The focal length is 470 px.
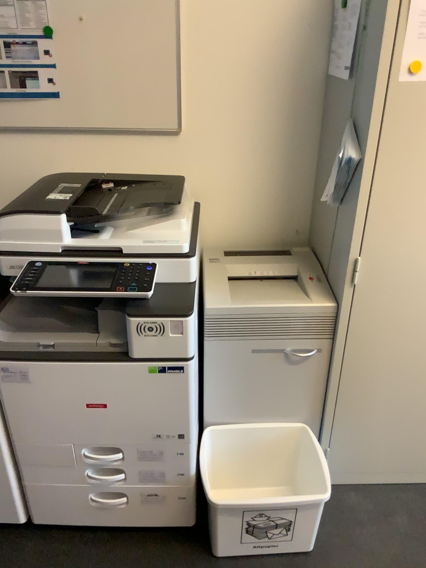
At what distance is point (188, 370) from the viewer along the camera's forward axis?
1370 millimetres

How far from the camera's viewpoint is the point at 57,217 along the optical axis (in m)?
1.35

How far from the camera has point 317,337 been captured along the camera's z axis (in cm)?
160

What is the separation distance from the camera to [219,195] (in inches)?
72.8

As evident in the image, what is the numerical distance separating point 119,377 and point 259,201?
2.95ft

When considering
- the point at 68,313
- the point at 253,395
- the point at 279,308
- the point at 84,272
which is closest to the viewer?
the point at 84,272

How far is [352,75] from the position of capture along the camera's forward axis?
1.32 m

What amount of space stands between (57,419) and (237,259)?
2.72ft

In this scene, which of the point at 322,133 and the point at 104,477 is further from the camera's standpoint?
the point at 322,133

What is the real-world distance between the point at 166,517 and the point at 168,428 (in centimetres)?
41

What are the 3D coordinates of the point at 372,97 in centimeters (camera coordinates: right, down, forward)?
(43, -48, 126)

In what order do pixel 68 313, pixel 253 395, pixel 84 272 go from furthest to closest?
pixel 253 395 > pixel 68 313 > pixel 84 272

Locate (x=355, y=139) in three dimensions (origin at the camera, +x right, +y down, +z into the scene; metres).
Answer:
(0.41, -0.39, 1.34)

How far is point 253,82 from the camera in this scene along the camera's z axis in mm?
1663

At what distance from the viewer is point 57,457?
1.52 meters

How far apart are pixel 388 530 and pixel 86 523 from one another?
1084mm

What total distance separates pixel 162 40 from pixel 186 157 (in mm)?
405

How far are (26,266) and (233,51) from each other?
994 mm

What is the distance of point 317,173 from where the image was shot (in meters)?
1.78

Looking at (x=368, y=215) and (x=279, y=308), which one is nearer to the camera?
(x=368, y=215)

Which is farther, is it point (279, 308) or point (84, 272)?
point (279, 308)

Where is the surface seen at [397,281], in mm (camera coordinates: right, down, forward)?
(569, 12, 1446)

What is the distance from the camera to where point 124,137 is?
1731 millimetres
